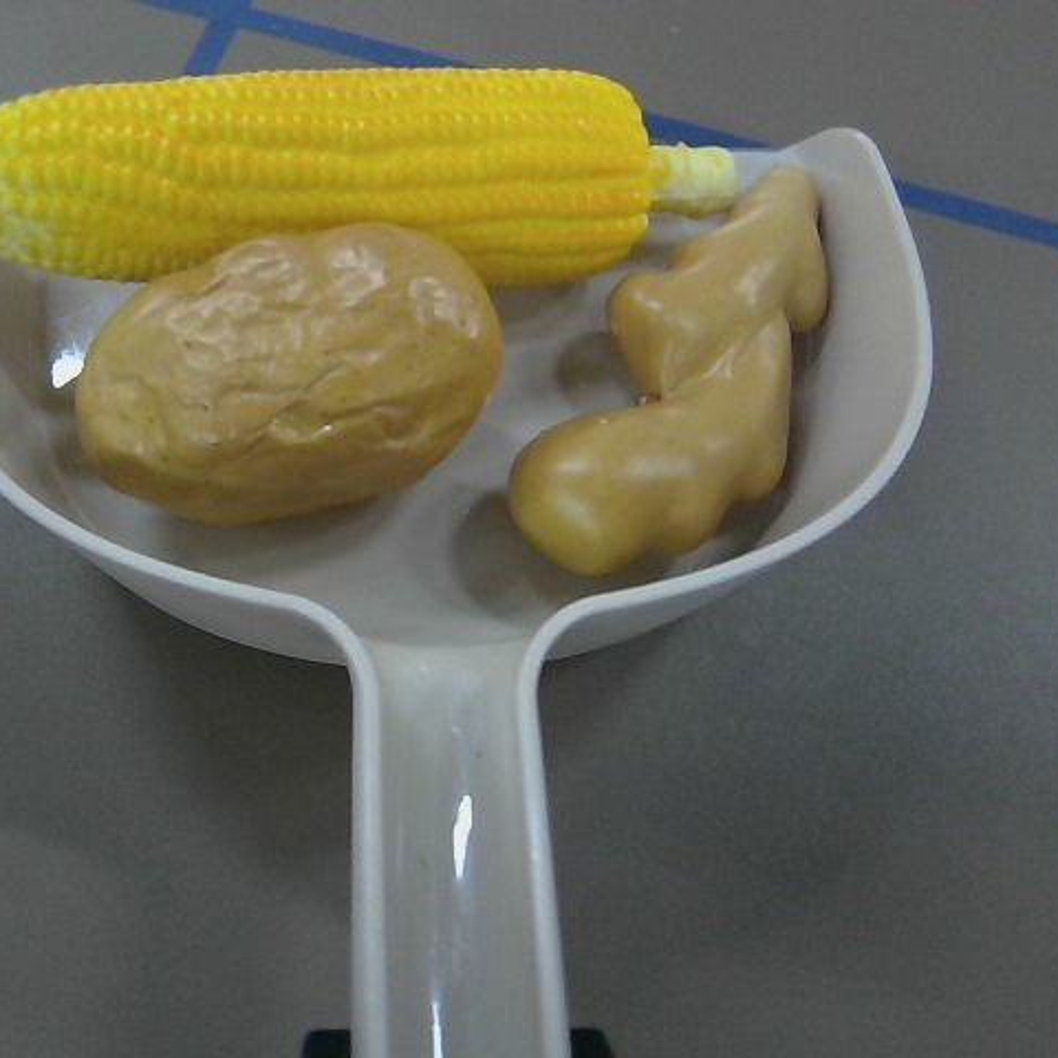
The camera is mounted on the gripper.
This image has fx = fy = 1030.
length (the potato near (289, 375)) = 9 cm.
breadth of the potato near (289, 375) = 6 cm.
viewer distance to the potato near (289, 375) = 20 cm.
